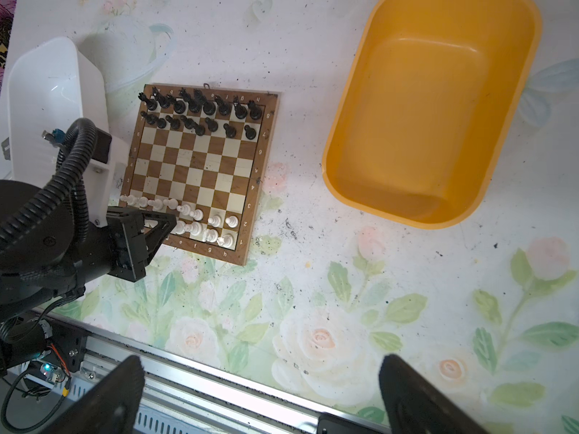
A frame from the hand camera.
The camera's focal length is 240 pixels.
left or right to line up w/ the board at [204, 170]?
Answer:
left
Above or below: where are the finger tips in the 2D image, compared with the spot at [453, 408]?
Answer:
above
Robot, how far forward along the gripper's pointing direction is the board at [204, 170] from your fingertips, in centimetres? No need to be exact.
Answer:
approximately 31 centimetres
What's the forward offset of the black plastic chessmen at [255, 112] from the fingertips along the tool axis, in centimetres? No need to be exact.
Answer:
approximately 33 centimetres
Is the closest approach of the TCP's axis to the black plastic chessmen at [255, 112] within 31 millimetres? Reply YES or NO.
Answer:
NO
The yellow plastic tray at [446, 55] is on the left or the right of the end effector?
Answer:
right
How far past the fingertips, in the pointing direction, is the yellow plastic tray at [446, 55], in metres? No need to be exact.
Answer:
approximately 0.31 metres
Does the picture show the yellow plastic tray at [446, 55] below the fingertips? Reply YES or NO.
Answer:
NO
